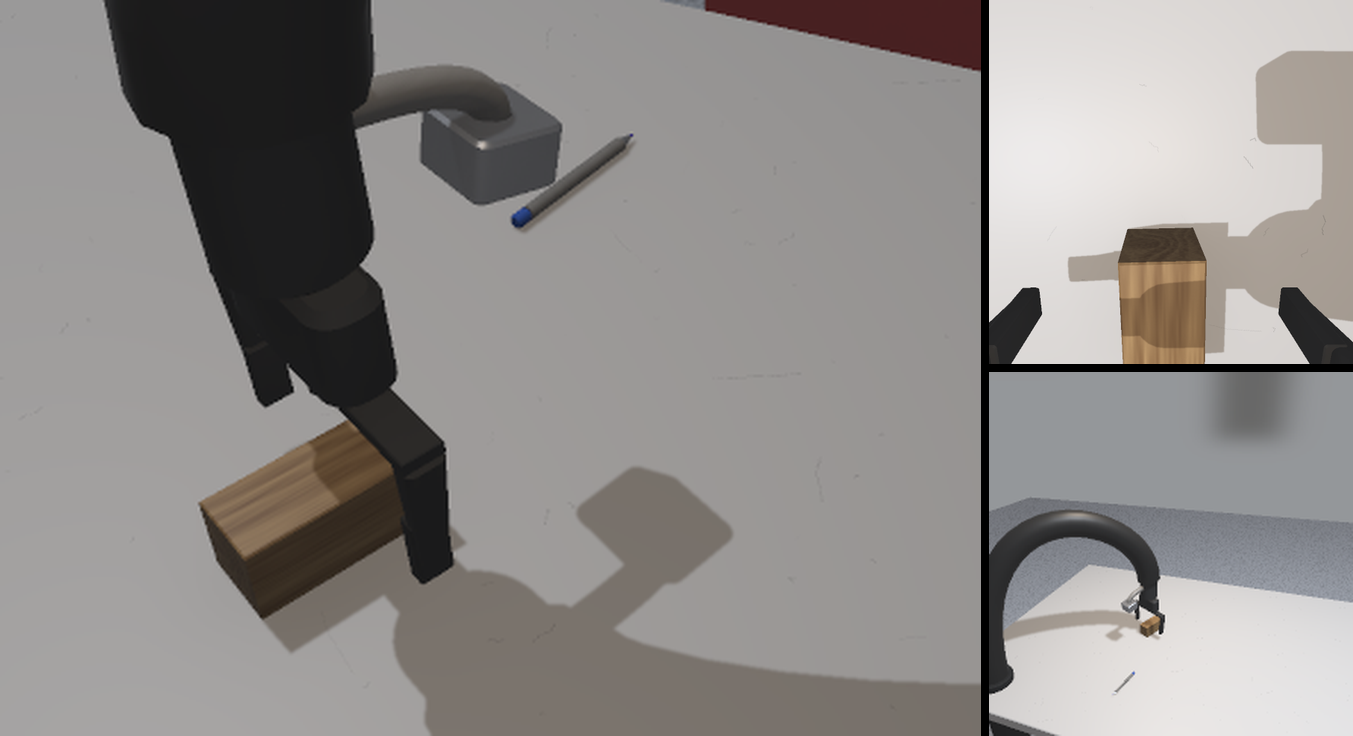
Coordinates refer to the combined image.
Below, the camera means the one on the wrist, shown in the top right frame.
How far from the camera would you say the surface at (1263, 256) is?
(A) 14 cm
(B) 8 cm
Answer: A
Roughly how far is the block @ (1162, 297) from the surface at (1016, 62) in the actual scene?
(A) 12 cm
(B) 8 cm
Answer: A
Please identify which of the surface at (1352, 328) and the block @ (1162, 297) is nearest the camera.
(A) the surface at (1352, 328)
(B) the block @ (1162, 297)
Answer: B
